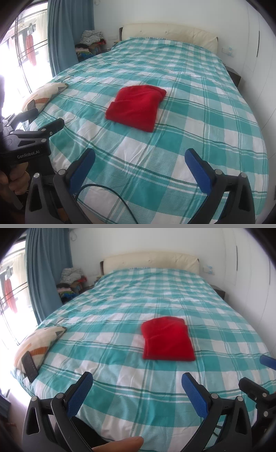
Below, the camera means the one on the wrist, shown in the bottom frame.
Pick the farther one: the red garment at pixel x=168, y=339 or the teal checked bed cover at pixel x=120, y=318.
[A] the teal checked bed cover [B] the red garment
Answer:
[A] the teal checked bed cover
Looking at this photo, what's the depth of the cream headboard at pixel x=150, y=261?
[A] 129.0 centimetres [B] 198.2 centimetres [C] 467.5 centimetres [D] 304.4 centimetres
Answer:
[A] 129.0 centimetres
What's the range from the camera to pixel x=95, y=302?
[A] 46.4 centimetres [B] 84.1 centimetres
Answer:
[B] 84.1 centimetres
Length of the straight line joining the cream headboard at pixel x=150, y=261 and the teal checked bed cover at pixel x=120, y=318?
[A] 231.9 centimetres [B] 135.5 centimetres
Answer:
[B] 135.5 centimetres
